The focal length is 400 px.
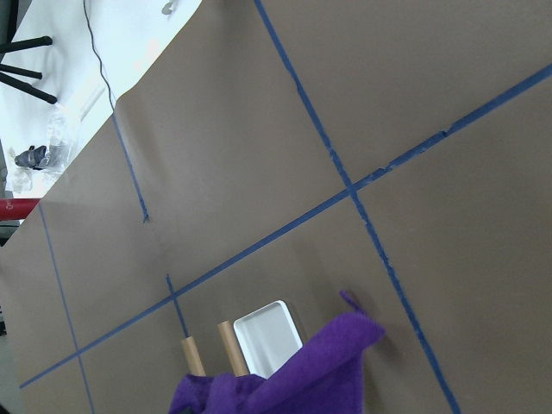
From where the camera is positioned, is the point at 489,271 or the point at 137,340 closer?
the point at 489,271

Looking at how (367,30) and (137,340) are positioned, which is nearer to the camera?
(367,30)

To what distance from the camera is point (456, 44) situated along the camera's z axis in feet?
1.410

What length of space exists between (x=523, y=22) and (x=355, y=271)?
0.324 meters

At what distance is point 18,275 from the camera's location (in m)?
1.149

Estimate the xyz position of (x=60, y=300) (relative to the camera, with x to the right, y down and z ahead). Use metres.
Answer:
(-0.542, 0.238, 0.998)

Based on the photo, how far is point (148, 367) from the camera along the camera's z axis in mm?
787

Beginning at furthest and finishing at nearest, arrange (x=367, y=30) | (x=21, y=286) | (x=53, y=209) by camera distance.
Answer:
(x=21, y=286), (x=53, y=209), (x=367, y=30)

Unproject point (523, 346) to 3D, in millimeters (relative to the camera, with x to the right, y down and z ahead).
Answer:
(250, 142, 402)

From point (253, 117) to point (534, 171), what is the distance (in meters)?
0.373

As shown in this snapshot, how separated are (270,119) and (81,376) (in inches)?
31.12

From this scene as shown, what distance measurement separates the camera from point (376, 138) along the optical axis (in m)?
0.488

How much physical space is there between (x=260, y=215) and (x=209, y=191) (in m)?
0.115

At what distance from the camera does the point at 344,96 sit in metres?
0.511

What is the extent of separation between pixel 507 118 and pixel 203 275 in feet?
1.638

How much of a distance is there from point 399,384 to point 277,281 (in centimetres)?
21.0

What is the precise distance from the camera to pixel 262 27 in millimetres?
587

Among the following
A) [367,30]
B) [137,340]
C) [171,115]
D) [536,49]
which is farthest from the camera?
[137,340]

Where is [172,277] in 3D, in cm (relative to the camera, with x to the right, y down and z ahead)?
(-19.3, 13.2, 73.3)

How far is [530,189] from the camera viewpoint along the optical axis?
39.4 centimetres

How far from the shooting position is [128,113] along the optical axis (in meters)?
0.796

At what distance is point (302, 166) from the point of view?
1.818 ft
